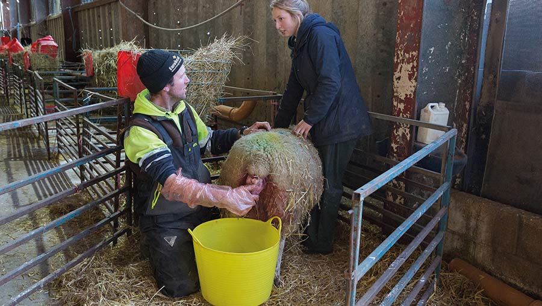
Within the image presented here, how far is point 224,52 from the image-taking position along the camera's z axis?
4.19m

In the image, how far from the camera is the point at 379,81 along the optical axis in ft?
13.5

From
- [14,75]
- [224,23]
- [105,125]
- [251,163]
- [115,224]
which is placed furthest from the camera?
[14,75]

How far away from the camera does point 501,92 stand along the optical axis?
3.41m

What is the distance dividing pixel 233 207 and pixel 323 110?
105cm

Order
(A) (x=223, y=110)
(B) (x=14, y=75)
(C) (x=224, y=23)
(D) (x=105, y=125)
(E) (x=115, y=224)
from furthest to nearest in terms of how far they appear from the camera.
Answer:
1. (B) (x=14, y=75)
2. (D) (x=105, y=125)
3. (C) (x=224, y=23)
4. (A) (x=223, y=110)
5. (E) (x=115, y=224)

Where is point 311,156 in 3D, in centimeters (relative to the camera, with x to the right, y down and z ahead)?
(29, 2, 309)

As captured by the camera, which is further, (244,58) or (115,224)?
(244,58)

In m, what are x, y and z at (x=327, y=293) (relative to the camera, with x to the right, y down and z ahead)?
(0.41, 1.00, 3.09)

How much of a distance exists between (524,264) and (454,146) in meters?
1.06

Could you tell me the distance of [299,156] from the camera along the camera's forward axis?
2922 millimetres

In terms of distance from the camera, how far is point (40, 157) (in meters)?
7.00

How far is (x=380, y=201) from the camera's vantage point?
437cm

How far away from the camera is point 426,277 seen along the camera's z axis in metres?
2.99

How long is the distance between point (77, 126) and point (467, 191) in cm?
422

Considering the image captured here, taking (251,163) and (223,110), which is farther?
(223,110)

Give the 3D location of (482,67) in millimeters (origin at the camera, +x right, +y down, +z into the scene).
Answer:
(1734, -696, 3533)

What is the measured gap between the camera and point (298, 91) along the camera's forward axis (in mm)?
3760

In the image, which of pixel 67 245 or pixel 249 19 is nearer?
pixel 67 245

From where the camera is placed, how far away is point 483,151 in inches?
141

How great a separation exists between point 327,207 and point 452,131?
113 cm

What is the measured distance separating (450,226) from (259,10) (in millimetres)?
3698

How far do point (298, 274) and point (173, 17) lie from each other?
6217mm
